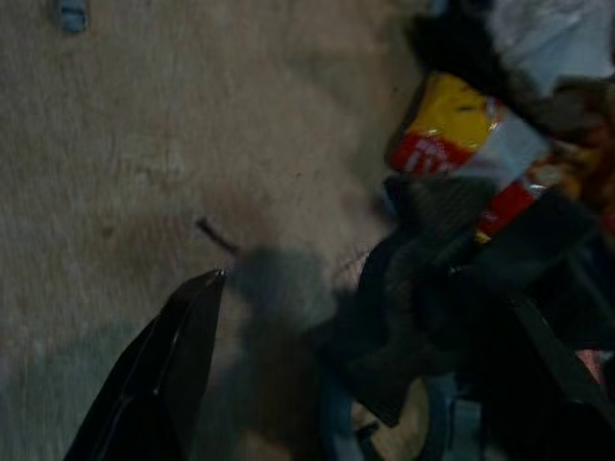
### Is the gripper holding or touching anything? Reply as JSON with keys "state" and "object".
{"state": "unclear, possibly touching", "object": "dark crumpled-looking item by the right finger"}

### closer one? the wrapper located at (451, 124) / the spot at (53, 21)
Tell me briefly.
the spot at (53, 21)

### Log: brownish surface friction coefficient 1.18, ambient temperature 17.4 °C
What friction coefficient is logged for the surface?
1.18

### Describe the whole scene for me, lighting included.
A dim, blurry view down onto a brownish surface, with two dark gripper fingers coming in from the bottom edge. A dark, crumpled-looking item and a blue ring-shaped object sit at lower centre and right. Red and yellow packaging and other clutter are bunched toward the upper right.

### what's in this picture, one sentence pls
A dark wrist-camera shot of a gripper over a brownish surface, with colourful packaging and mixed clutter on the right.

